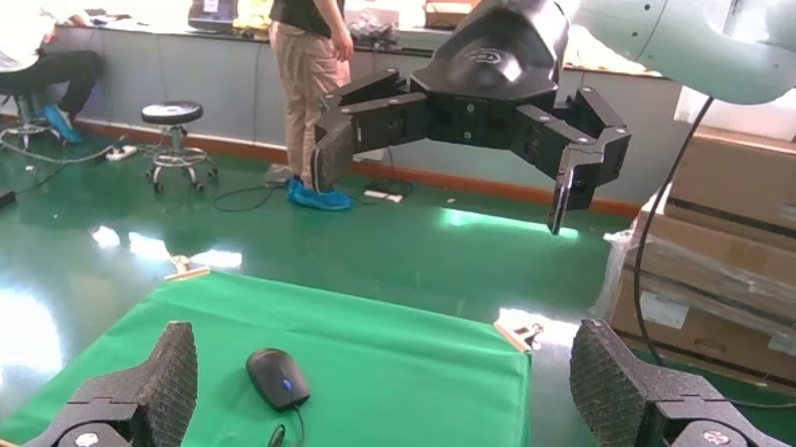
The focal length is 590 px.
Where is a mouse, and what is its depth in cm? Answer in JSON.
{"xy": [277, 377], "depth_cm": 70.9}
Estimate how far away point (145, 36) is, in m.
3.54
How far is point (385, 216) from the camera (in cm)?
294.3
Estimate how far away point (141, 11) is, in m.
3.76
